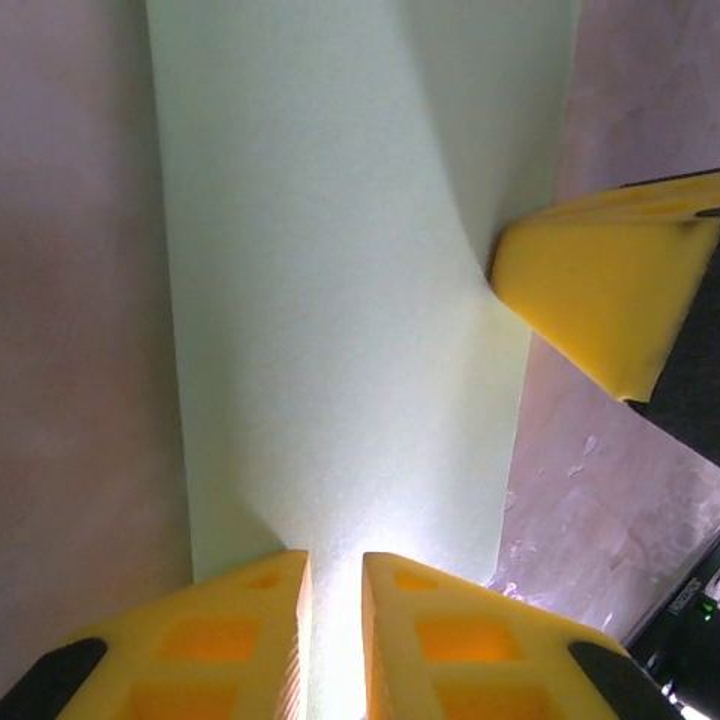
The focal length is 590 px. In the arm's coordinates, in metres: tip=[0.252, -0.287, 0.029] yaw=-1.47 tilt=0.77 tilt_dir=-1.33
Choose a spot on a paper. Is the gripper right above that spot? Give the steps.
Paper: pixel (342, 270)
Where the gripper would land: (277, 537)
Error right in the picture ≈ 0.014 m
Error up in the picture ≈ 0.046 m
Picture right, in the arm's axes = (cos(yaw), sin(yaw)) = (cos(-1.47), sin(-1.47)) = (0.101, -0.995)
Picture up, in the arm's axes = (-sin(yaw), cos(yaw)) = (0.995, 0.101)
Move = error right × picture right + error up × picture up = 0.014 × (0.101, -0.995) + 0.046 × (0.995, 0.101) = (0.047, -0.009) m
Goal = tip + move = (0.252, -0.287) + (0.047, -0.009) = (0.299, -0.296) m
Distance to move = √(0.047² + (-0.009)²) = 0.048 m
Lined up (within 0.02 m)? 0.048 ≥ 0.02, so no
